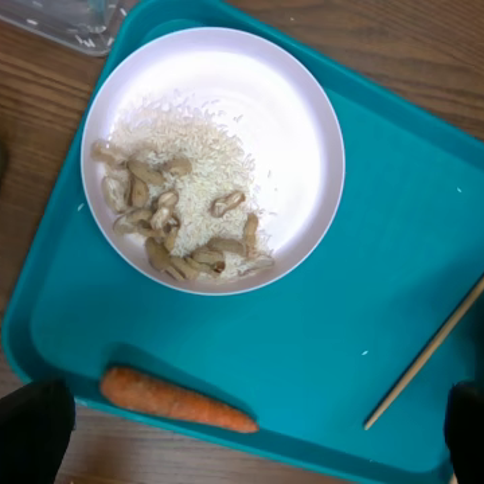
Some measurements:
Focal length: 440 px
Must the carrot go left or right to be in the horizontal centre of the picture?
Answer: right
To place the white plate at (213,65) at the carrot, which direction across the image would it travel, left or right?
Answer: left
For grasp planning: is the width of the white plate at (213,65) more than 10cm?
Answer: yes
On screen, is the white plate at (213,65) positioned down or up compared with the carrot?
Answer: up
